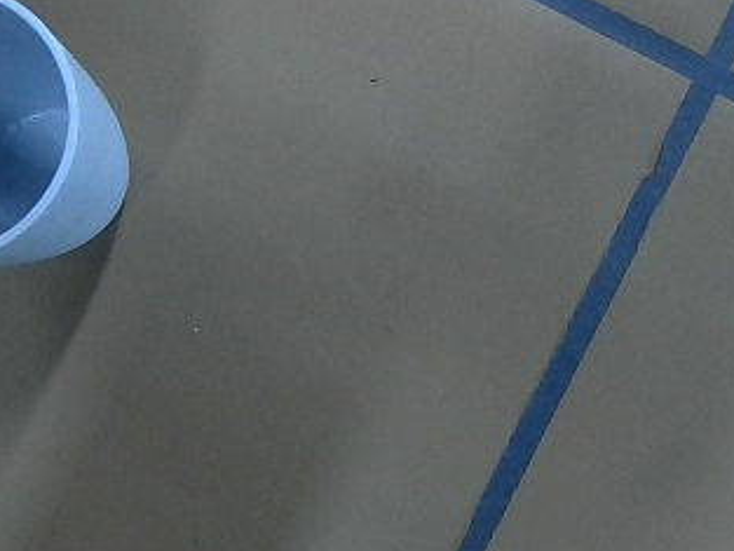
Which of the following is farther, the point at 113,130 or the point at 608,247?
the point at 608,247

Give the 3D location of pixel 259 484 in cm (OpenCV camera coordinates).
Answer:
(-3.8, 7.4, 39.3)

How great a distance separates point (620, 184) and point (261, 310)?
0.455 feet

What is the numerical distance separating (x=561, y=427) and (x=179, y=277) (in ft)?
0.48

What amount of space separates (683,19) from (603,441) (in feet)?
0.52

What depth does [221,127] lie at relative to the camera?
0.40 m

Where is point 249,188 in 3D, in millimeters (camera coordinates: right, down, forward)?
(-43, -32, 397)

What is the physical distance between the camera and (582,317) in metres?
0.39

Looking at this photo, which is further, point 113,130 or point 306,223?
point 306,223

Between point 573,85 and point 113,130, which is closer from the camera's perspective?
point 113,130

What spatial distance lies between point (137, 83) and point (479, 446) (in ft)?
0.60

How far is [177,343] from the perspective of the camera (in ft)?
1.30

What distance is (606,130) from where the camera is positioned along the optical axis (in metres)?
0.39

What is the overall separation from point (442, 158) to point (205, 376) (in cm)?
11.6

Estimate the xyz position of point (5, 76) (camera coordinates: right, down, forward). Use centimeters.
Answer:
(-12.0, -6.7, 36.2)

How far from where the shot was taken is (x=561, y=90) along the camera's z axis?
15.54 inches

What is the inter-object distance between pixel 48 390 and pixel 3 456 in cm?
2.7

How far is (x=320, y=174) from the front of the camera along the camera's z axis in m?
0.40

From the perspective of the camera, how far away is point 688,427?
388 mm

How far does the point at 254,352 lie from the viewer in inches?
15.54

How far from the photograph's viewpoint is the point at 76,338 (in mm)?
397
